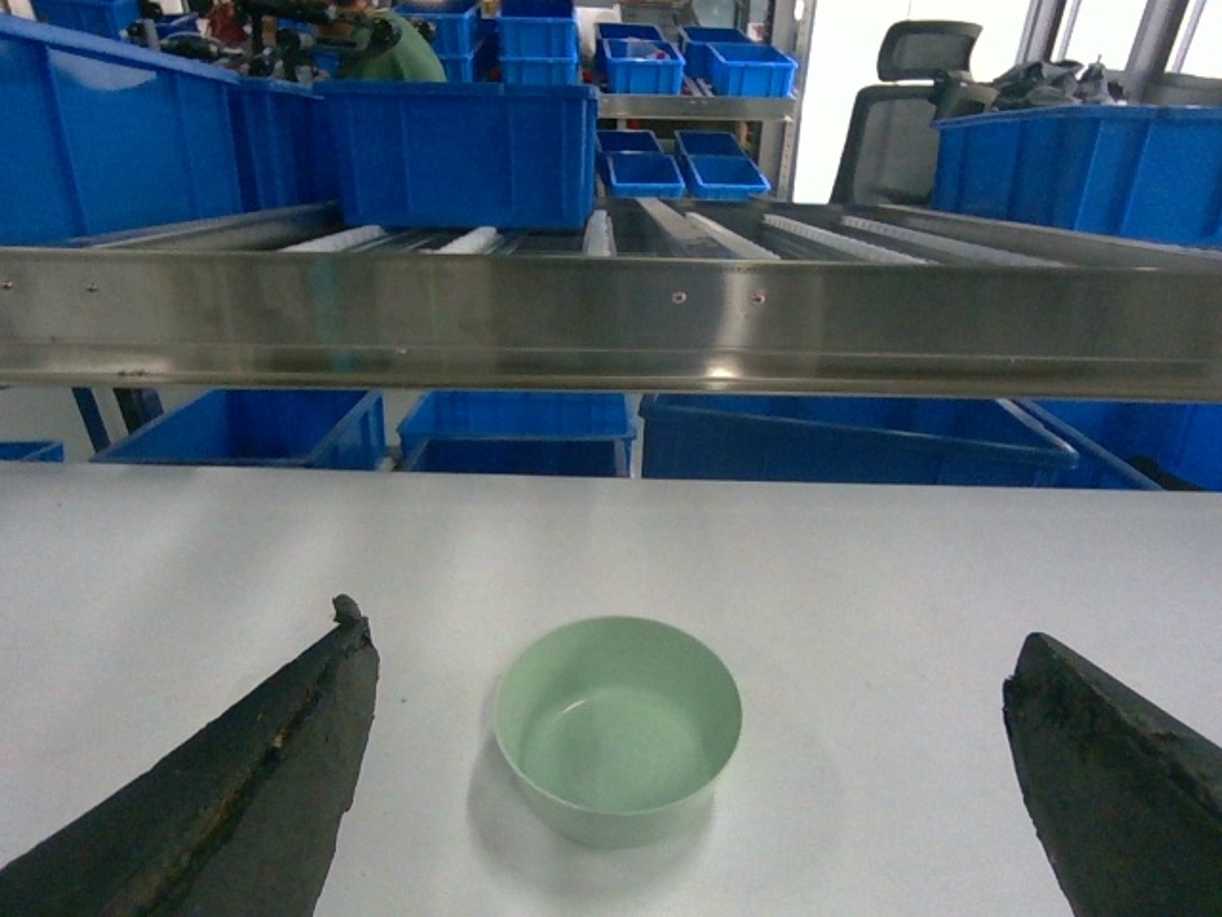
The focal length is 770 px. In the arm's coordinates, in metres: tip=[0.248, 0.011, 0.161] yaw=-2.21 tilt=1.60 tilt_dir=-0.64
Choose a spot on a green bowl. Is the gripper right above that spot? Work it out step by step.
Green bowl: at (619, 723)
Spot straight below the gripper: below the image
Gap right in the image ≈ -0.014 m
Gap up in the image ≈ 0.217 m
Image right, in the arm's axes = (cos(yaw), sin(yaw)) = (cos(-2.21), sin(-2.21)) = (-0.597, -0.803)
Image up, in the arm's axes = (-sin(yaw), cos(yaw)) = (0.803, -0.597)
Move = gap right × image right + gap up × image up = -0.014 × (-0.597, -0.803) + 0.217 × (0.803, -0.597) = (0.183, -0.118) m
Goal = tip + move = (0.248, 0.011) + (0.183, -0.118) = (0.431, -0.107) m
Length of the move = √(0.183² + (-0.118)²) = 0.218 m
Lined up (within 0.02 m)? 0.218 ≥ 0.02, so no
